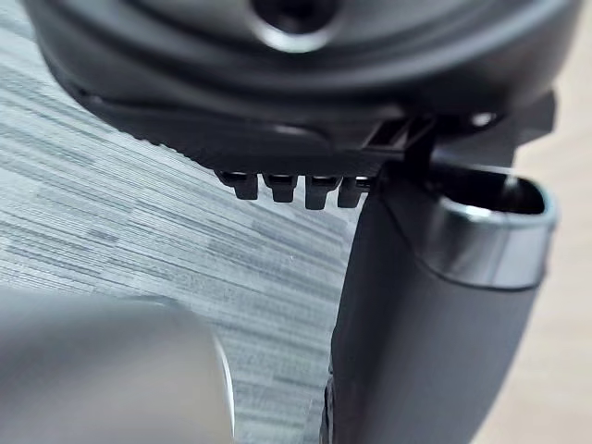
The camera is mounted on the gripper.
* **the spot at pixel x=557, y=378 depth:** 14.8 in.
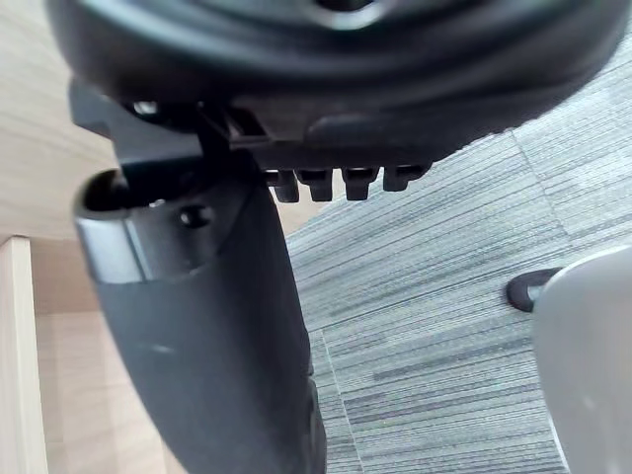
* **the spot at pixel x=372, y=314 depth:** 23.3 in.
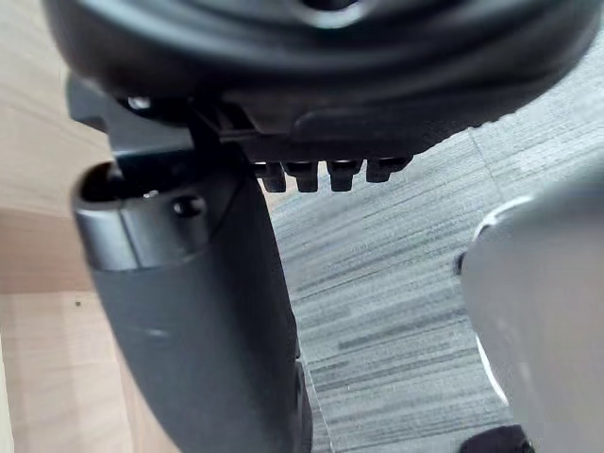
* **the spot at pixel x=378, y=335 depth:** 22.3 in.
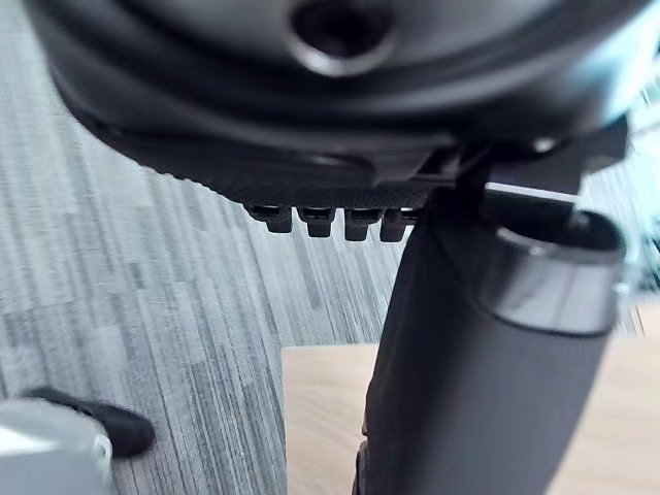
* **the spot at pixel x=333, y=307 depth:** 28.0 in.
